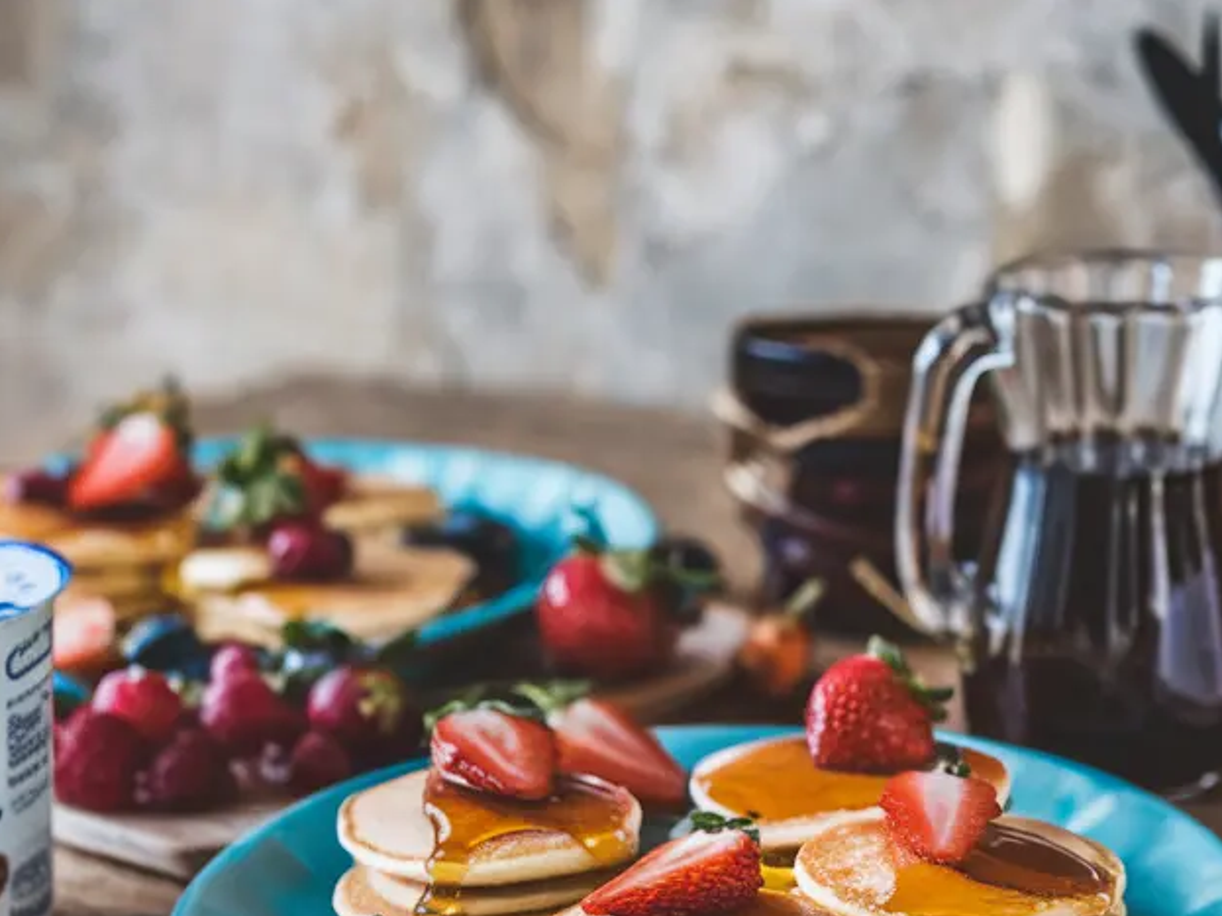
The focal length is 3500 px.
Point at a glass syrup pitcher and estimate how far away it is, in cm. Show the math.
Location: (1101, 510)
Edge pixels: (1091, 257), (1105, 767)
Size in the image = √((1105 − 1091)² + (767 − 257)²) = 510 px
True size ≈ 13.1 cm
Distance = focal length × true size / size in the image = 3500 × 13.1 / 510 = 89.9 cm
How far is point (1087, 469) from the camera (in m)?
0.89
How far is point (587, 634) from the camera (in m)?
0.98
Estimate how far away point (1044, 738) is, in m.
0.91
